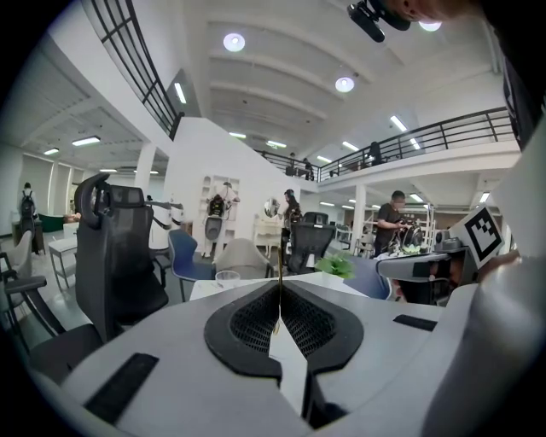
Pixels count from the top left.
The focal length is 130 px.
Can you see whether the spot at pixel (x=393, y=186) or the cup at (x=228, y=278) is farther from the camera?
the spot at pixel (x=393, y=186)

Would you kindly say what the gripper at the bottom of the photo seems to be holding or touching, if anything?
A thin, gold-coloured object

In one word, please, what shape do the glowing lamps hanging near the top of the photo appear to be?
Round

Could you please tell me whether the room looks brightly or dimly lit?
Brightly lit

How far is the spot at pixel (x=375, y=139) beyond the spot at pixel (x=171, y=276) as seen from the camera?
3.29 meters

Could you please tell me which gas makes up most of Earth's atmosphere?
Nitrogen

